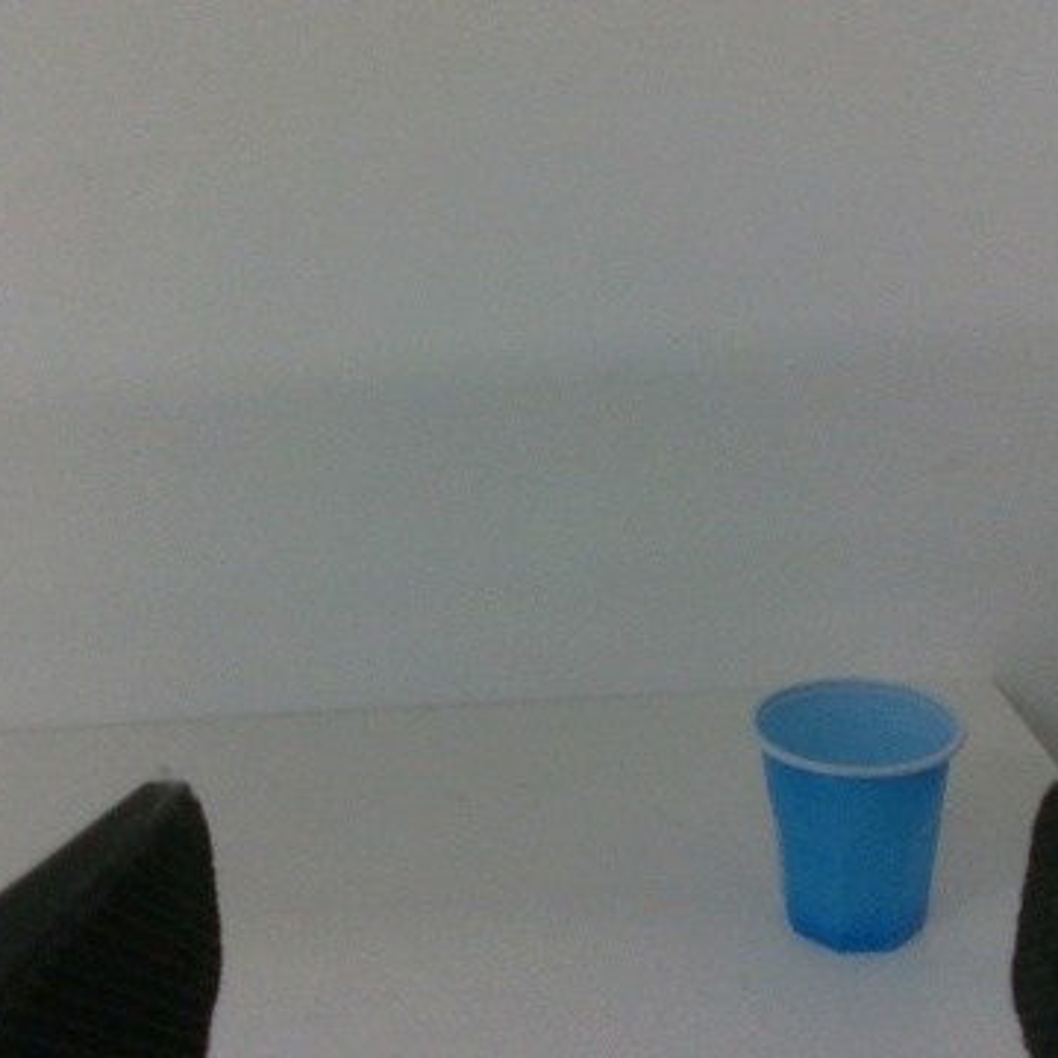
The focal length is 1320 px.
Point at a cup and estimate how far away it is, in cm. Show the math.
Location: (859, 739)
Edges: (861, 680), (861, 950)
Apparent span = 950 - 680 = 270 px
Real span ≈ 9.2 cm
Depth = focal length * real span / apparent span = 1320 * 9.2 / 270 = 45.0 cm
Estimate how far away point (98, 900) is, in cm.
9.4
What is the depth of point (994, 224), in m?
0.59
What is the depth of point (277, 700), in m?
0.67
